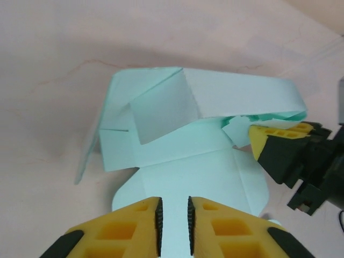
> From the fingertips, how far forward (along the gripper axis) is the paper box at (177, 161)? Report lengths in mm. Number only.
132
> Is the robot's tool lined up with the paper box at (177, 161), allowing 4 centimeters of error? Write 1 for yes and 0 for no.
0
